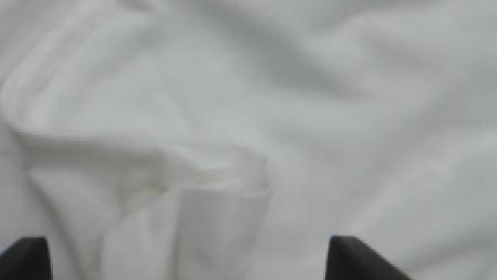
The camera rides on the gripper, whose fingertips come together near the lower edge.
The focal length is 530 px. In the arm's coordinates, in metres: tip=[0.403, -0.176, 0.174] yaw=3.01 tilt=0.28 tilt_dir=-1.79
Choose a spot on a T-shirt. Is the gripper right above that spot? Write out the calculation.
T-shirt: pixel (202, 194)
Where the gripper would land: (185, 200)
Error right in the image: about 0.006 m
Error up in the image: about 0.003 m
Image right, in the arm's axes = (cos(yaw), sin(yaw)) = (cos(3.01), sin(3.01)) = (-0.991, 0.131)
Image up, in the arm's axes = (-sin(yaw), cos(yaw)) = (-0.131, -0.991)
Move = error right * image right + error up * image up = 0.006 * (-0.991, 0.131) + 0.003 * (-0.131, -0.991) = (-0.006, -0.002) m
Goal = tip + move = (0.403, -0.176) + (-0.006, -0.002) = (0.397, -0.178) m
Distance to move = sqrt((-0.006)^2 + (-0.002)^2) = 0.006 m
Lined up (within 0.02 m)? 0.006 < 0.02, so yes
